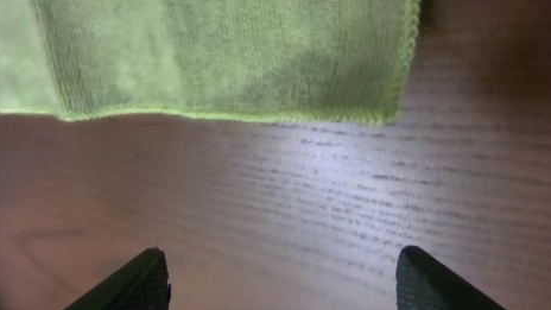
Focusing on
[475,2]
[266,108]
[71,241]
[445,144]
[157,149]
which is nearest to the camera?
[475,2]

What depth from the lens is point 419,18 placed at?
0.110 m

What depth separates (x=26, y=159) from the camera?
0.251 m

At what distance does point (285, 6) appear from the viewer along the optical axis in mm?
124

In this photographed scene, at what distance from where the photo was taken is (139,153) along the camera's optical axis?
0.640 feet

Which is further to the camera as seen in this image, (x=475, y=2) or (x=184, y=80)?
(x=184, y=80)

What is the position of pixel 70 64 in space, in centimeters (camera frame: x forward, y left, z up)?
(18.6, 10.0, 4.4)

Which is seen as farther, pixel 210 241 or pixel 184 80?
pixel 210 241

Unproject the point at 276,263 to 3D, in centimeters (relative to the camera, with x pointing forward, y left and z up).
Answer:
(18.3, 0.0, -5.0)

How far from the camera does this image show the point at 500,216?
0.410 feet

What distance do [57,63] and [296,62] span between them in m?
0.130

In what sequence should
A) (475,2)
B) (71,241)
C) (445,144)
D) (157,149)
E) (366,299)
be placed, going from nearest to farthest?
(475,2) < (445,144) < (366,299) < (157,149) < (71,241)

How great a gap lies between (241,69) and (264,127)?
0.081 ft

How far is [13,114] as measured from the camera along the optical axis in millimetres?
236

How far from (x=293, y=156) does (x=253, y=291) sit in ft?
0.282

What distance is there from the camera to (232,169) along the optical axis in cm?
17.0

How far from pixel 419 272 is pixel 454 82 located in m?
0.062

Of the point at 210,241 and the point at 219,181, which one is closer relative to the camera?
the point at 219,181

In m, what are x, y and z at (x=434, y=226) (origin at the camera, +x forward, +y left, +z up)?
(0.137, -0.056, -0.025)

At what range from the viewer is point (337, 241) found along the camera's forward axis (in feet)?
0.526

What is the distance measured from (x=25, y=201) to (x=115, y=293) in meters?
0.252

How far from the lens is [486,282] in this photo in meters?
0.137

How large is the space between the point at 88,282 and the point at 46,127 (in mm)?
123
